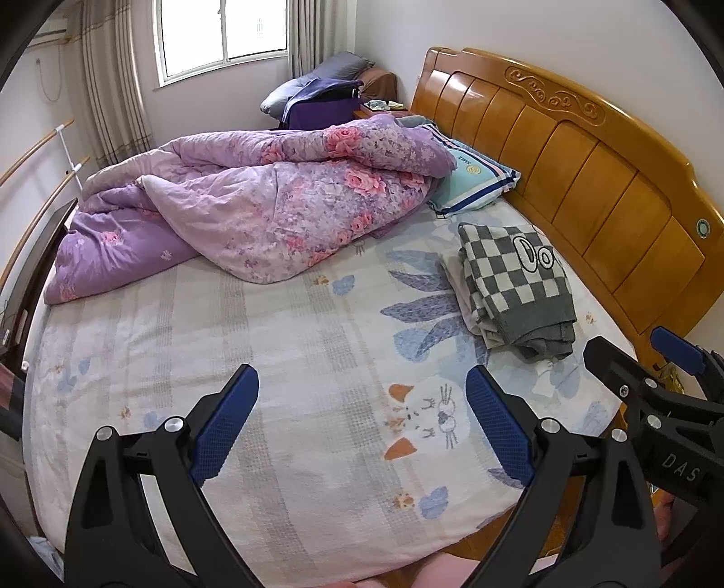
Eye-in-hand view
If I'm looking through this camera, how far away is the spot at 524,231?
25.6 inches.
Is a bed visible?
Yes.
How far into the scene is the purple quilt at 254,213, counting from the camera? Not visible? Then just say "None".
28.1 inches.
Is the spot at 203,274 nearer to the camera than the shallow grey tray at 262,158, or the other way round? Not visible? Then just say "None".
None
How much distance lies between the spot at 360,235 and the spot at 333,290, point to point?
7.0 inches.
